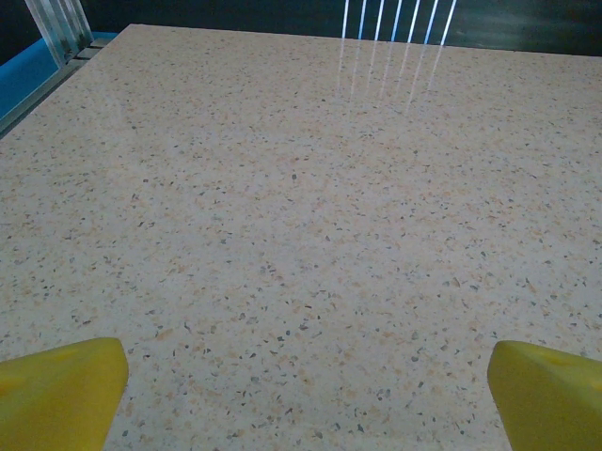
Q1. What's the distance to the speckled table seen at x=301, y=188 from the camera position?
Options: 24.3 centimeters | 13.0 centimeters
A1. 24.3 centimeters

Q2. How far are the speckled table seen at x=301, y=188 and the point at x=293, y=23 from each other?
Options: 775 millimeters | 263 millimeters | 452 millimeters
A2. 263 millimeters

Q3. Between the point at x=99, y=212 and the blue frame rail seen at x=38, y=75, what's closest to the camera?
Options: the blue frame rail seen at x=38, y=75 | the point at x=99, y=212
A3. the point at x=99, y=212

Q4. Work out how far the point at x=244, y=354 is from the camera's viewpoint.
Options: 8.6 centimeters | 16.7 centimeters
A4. 16.7 centimeters

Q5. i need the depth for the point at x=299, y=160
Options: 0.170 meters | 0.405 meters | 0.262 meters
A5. 0.262 meters

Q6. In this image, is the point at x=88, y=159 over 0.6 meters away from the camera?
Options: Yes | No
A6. No

